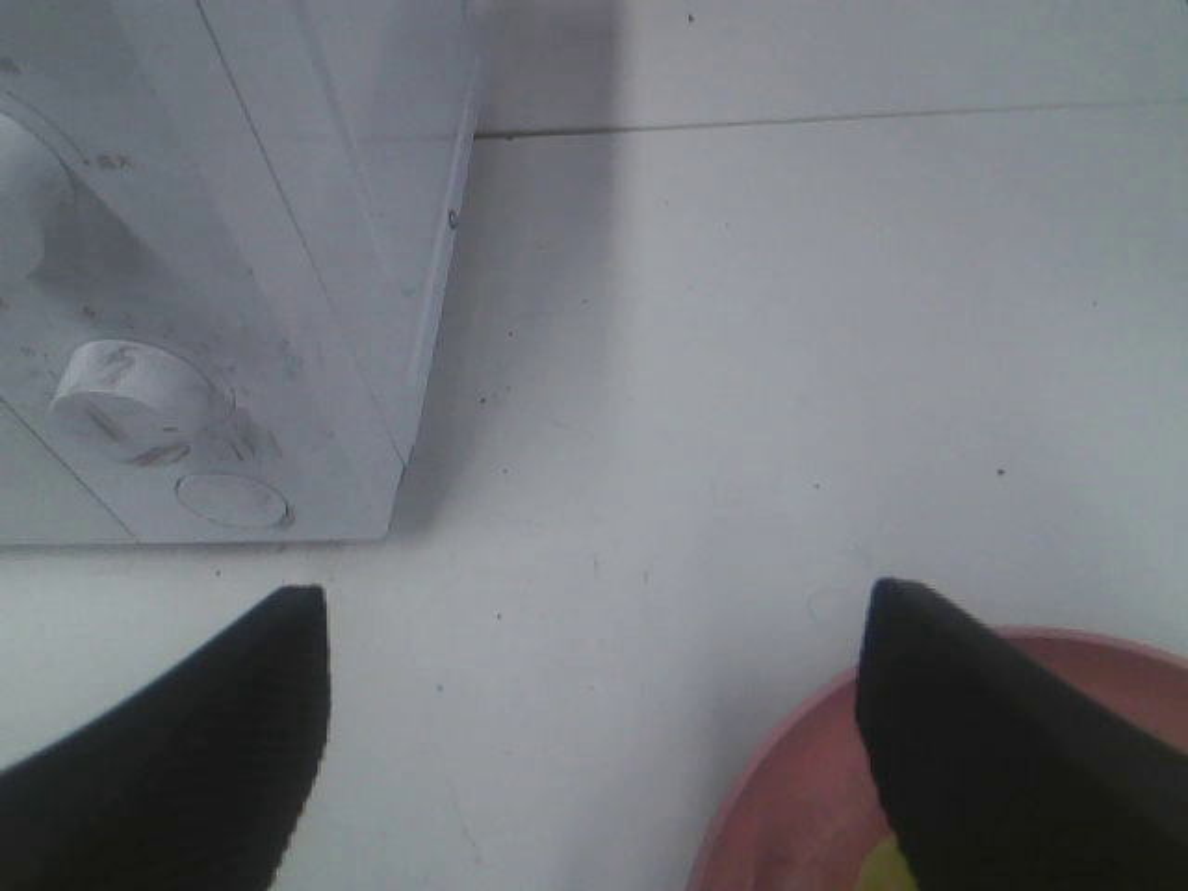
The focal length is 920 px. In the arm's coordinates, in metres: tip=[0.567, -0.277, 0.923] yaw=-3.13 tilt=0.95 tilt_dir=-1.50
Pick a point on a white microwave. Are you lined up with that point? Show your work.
White microwave: pixel (232, 175)
Going straight down, the gripper lands at: (626, 860)
Error right in the picture ≈ -0.086 m
Error up in the picture ≈ 0.125 m
Picture right, in the arm's axes = (cos(yaw), sin(yaw)) = (cos(-3.13), sin(-3.13)) = (-1.000, -0.012)
Picture up, in the arm's axes = (-sin(yaw), cos(yaw)) = (0.012, -1.000)
Move = error right · picture right + error up · picture up = -0.086 · (-1.000, -0.012) + 0.125 · (0.012, -1.000) = (0.087, -0.124) m
New position = tip + move = (0.567, -0.277) + (0.087, -0.124) = (0.654, -0.401) m
Length of the move = √(0.087² + (-0.124)²) = 0.151 m
Lined up (within 0.02 m)? 0.151 ≥ 0.02, so no
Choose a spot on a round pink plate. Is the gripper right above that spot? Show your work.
Round pink plate: pixel (799, 826)
Going straight down, the gripper lands at: (626, 860)
Error right in the picture ≈ 0.050 m
Error up in the picture ≈ 0.008 m
Picture right, in the arm's axes = (cos(yaw), sin(yaw)) = (cos(-3.13), sin(-3.13)) = (-1.000, -0.012)
Picture up, in the arm's axes = (-sin(yaw), cos(yaw)) = (0.012, -1.000)
Move = error right · picture right + error up · picture up = 0.050 · (-1.000, -0.012) + 0.008 · (0.012, -1.000) = (-0.050, -0.009) m
New position = tip + move = (0.567, -0.277) + (-0.050, -0.009) = (0.517, -0.286) m
Length of the move = √((-0.050)² + (-0.009)²) = 0.051 m
Lined up (within 0.02 m)? 0.051 ≥ 0.02, so no
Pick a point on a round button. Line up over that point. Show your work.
Round button: pixel (229, 500)
Going straight down, the gripper lands at: (626, 860)
Error right in the picture ≈ -0.129 m
Error up in the picture ≈ 0.106 m
Picture right, in the arm's axes = (cos(yaw), sin(yaw)) = (cos(-3.13), sin(-3.13)) = (-1.000, -0.012)
Picture up, in the arm's axes = (-sin(yaw), cos(yaw)) = (0.012, -1.000)
Move = error right · picture right + error up · picture up = -0.129 · (-1.000, -0.012) + 0.106 · (0.012, -1.000) = (0.130, -0.104) m
New position = tip + move = (0.567, -0.277) + (0.130, -0.104) = (0.697, -0.381) m
Length of the move = √(0.130² + (-0.104)²) = 0.166 m
Lined up already (within 0.02 m)? 0.166 ≥ 0.02, so no
